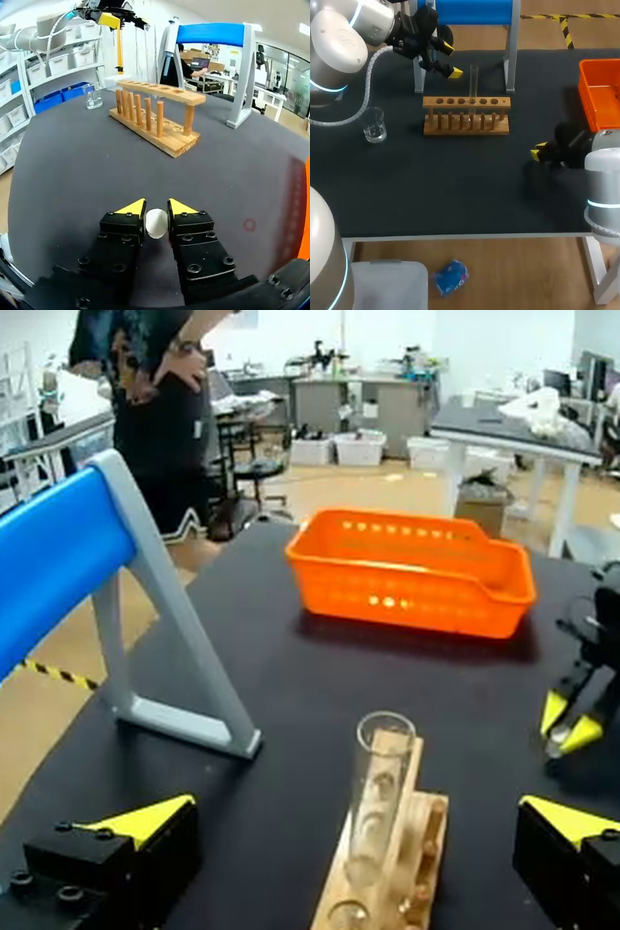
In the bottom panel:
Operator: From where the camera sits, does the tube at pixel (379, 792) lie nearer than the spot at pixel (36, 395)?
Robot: yes
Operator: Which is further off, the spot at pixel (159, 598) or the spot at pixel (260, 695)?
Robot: spot at pixel (260, 695)
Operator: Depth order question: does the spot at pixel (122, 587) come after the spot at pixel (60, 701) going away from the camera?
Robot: yes
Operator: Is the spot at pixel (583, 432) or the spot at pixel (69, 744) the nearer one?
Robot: spot at pixel (69, 744)
